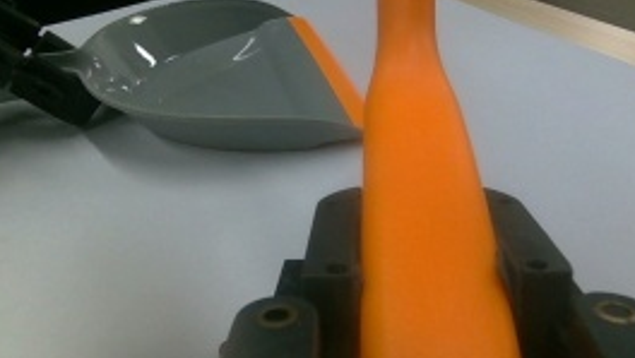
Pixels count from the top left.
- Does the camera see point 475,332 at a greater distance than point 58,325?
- no
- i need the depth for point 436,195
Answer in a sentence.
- The z-distance from the camera to point 436,195 is 9.5 cm.
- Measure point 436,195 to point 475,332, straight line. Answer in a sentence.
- The vector from point 436,195 to point 475,332 has a length of 2.9 cm.
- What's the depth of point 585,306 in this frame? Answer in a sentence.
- The estimated depth of point 585,306 from the camera is 6.8 cm.
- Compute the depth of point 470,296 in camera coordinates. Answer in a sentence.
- In this image, the depth of point 470,296 is roughly 7.8 cm.
